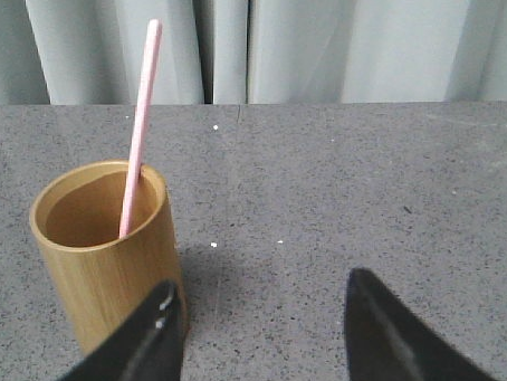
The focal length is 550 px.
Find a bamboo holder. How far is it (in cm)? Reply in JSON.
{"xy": [102, 273], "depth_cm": 30.9}
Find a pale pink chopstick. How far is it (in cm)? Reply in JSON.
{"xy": [152, 47], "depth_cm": 34.3}
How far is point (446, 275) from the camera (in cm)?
44.6
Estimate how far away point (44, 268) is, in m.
0.462
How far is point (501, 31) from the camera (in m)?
0.653
